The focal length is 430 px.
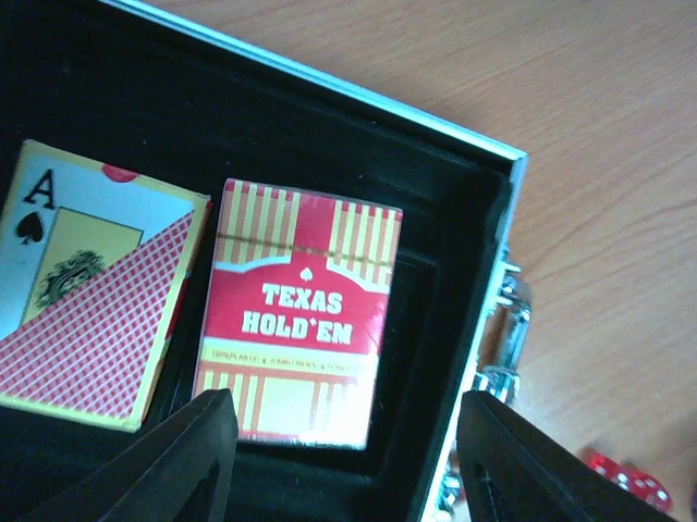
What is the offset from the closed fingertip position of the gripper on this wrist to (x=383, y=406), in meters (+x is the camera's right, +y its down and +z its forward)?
(0.016, 0.027, 0.088)

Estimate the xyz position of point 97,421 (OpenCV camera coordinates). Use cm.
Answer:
(-8.8, 5.7, 15.1)

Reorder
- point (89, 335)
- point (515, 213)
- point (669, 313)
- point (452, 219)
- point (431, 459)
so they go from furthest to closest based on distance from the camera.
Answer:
point (669, 313) > point (515, 213) > point (452, 219) > point (431, 459) > point (89, 335)

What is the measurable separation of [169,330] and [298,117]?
9.6 cm

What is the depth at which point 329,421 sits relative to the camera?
157 millimetres

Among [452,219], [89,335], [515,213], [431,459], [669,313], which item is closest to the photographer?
[89,335]

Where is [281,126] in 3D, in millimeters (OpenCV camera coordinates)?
(-26, -57, 176)

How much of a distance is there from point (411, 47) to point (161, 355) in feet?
0.572

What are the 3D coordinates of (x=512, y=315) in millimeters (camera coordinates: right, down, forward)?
(83, 26, 210)

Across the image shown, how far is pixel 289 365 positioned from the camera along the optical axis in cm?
15.2

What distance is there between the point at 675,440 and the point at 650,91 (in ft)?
0.638

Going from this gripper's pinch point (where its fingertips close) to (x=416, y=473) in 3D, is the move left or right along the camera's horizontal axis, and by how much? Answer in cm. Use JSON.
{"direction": "right", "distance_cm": 2.8}

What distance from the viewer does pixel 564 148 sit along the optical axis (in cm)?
21.9

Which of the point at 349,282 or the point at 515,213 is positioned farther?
the point at 515,213

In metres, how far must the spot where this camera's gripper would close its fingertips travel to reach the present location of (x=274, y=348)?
0.061

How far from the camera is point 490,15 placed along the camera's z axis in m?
0.209

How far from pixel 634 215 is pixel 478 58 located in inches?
4.72

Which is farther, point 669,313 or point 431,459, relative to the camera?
point 669,313

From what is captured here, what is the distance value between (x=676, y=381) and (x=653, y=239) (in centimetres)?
8.1

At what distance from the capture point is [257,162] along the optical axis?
0.592 ft

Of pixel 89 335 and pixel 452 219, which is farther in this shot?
pixel 452 219

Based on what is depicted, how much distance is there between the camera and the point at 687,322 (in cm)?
23.7

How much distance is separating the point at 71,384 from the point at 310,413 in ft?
0.279

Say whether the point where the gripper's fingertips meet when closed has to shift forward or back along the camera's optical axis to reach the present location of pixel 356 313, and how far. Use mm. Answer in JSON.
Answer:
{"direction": "forward", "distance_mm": 61}

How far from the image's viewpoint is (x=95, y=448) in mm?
169

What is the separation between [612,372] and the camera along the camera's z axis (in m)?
0.227

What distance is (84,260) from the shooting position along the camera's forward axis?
14.8 cm
